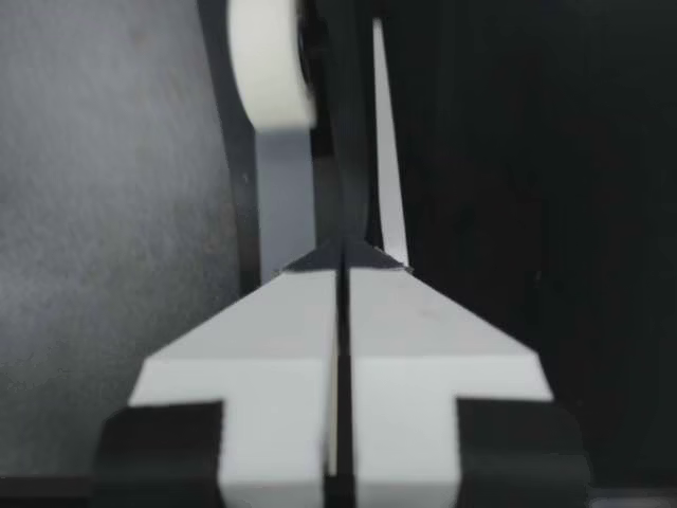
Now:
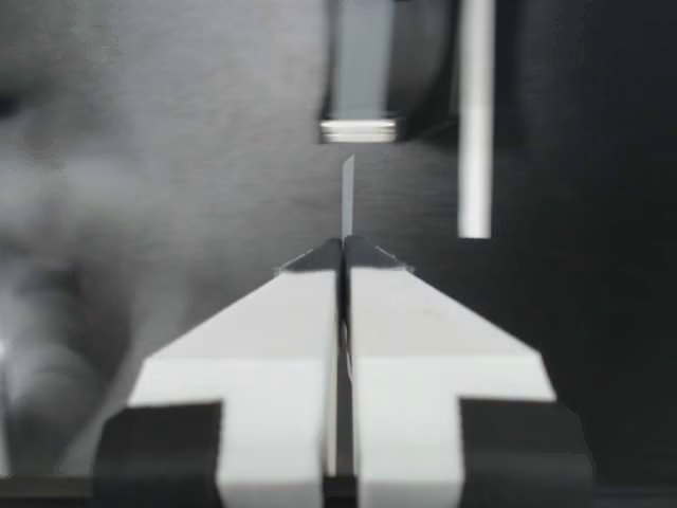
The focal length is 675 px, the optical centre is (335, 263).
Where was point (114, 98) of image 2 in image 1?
out of view
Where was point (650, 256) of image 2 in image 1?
[592, 382]
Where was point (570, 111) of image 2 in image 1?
[497, 244]
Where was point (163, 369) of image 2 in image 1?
on the gripper
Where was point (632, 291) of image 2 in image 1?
[578, 418]
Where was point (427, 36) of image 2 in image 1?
[354, 188]
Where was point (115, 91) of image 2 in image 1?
out of view
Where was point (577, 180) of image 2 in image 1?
[511, 312]
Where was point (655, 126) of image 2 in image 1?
[583, 254]
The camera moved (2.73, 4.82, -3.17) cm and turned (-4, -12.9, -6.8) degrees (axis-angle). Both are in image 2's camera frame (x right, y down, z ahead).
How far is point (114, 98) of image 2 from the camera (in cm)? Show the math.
Same point in image 1: out of view, so can't triangulate
Depth ≈ 36.7 cm
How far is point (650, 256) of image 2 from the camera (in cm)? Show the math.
Same point in image 1: (592, 382)
Lens distortion: small
Corrected for the turn = (592, 382) rotated by (4, 12.9, 6.8) degrees = (765, 387)
Parallax in y = 387 - 256 = 131 px
Pixels from centre = 387 - 263 = 124 px
Depth = (focal length × move down - pixels from centre × move ahead) / parallax = (675 × 4.82 - 124 × (-3.17)) / 131 = (3253.5 - (-393.08)) / 131 = 3646.58 / 131 = 27.8 cm
